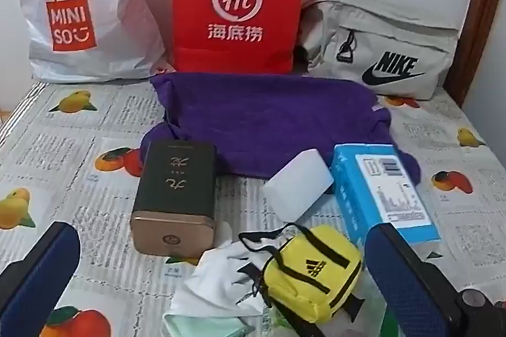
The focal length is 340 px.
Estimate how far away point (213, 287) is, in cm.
29.2
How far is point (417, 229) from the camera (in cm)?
31.1
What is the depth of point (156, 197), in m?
0.325
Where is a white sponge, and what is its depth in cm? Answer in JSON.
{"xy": [304, 179], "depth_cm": 38.3}
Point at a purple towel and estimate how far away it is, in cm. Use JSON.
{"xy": [257, 121], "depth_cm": 53.3}
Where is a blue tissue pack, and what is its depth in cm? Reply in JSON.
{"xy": [375, 192], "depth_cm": 35.2}
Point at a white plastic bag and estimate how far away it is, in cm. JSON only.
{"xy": [91, 24], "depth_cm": 49.7}
